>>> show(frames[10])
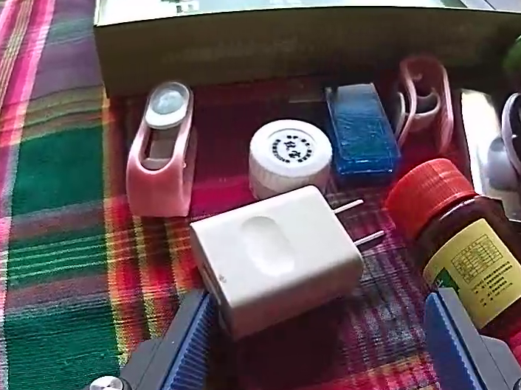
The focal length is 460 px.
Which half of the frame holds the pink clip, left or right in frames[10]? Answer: left
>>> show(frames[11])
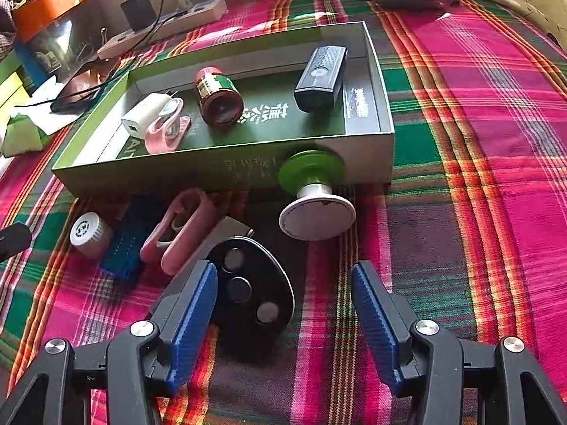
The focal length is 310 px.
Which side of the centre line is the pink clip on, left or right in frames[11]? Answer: left
